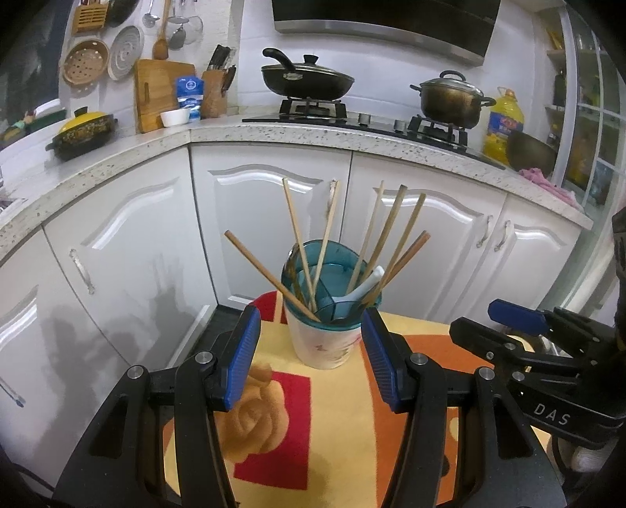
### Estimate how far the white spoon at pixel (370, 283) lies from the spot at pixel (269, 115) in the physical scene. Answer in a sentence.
The distance is about 26.6 inches.

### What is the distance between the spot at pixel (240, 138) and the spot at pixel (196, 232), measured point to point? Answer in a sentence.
The distance is about 14.0 inches.

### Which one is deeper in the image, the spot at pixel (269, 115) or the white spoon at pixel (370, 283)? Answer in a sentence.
The farther one is the spot at pixel (269, 115).

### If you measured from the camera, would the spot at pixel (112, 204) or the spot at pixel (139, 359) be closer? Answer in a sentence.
The spot at pixel (112, 204) is in front.

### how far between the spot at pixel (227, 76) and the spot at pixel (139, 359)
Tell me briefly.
40.8 inches

